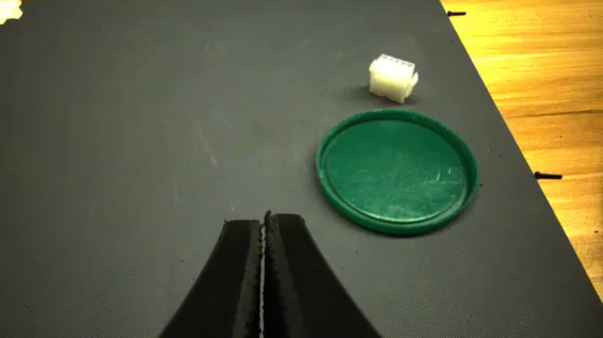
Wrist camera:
Input: Tell me if the white terminal at (392, 78) is wider than 2 inches.
Output: No.
Input: How long would a straight line from the white terminal at (392, 78) to the green lid at (397, 170) be? Use a full sentence.
Output: The direct distance between the white terminal at (392, 78) and the green lid at (397, 170) works out to 2.5 inches.
Input: How wide must the gripper open to fit around the green lid at (397, 170)? Use a full sentence.
Output: Side to side, the width of the green lid at (397, 170) is about 3.1 inches.
Input: how far away is the white terminal at (392, 78) from the camera in this shot
Use a full sentence.
Output: The white terminal at (392, 78) lies at roughly 14.5 inches from the camera.
